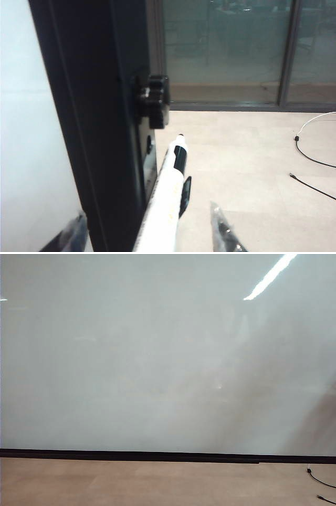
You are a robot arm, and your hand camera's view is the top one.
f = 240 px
Of the two, the pen located at x=163, y=210 and the point at x=210, y=169, which is closest to the camera?
Answer:
pen located at x=163, y=210
Is the point at x=217, y=76 at less than 3 m from the camera?
Answer:
Yes
What distance separates the point at x=179, y=169 from the camera? Report lengths in m.
Answer:
0.13
Kindly provide the distance between the point at x=244, y=86 and the pen located at x=163, y=210. Report lengths in m.
Answer:
2.08
Please verify whether the lens is less than 2 m from the point at x=189, y=242.
Answer:
Yes
Report the depth value at the point at x=318, y=70. Report lengths in m.
Answer:
1.87
Depth reading at the point at x=244, y=86? Report lengths in m.
Answer:
2.05
